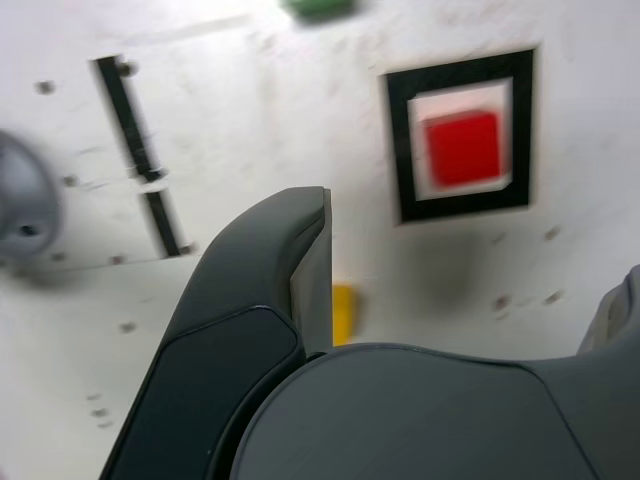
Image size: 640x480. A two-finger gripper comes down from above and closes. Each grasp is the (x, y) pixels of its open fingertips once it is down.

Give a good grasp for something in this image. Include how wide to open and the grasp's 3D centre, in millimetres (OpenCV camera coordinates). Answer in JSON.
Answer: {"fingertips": [[410, 157], [518, 125]], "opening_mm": 72, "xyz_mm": [97, -66, 260]}

